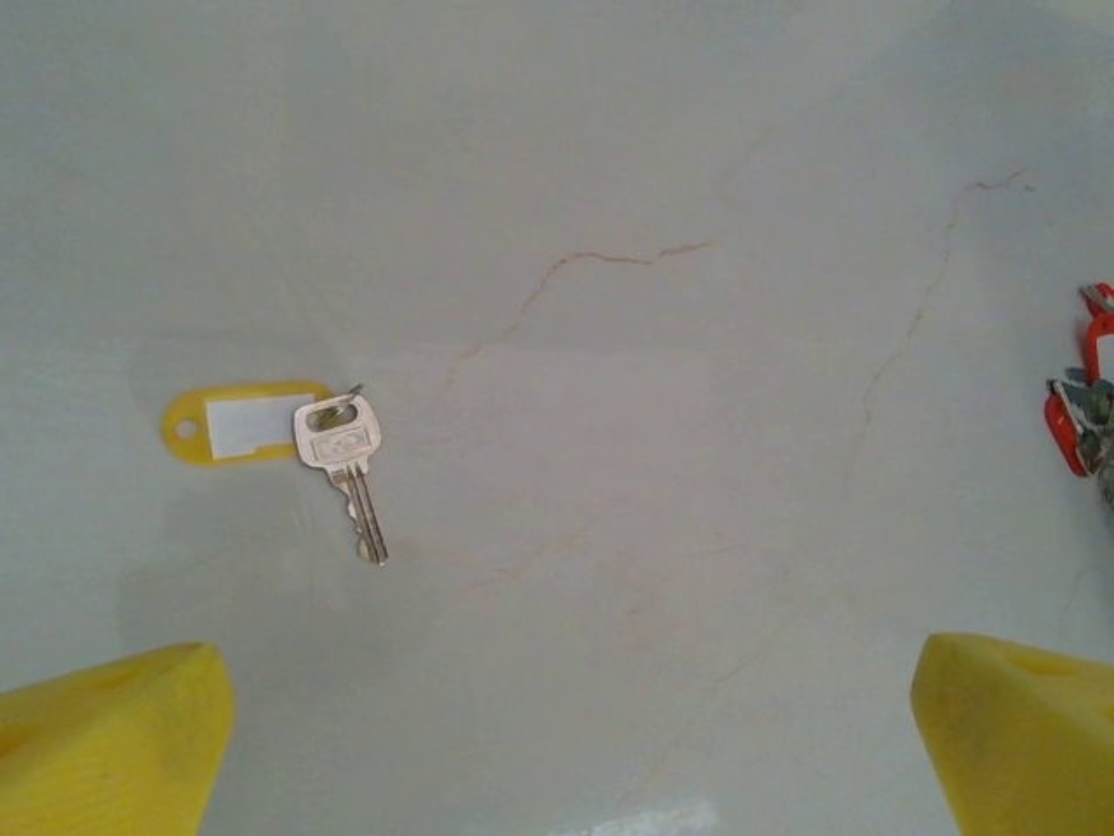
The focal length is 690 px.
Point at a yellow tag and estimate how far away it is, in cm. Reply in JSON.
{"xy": [230, 425], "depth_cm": 19.6}
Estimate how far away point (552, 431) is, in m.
0.240
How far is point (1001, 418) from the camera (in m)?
0.343
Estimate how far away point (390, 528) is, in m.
0.213
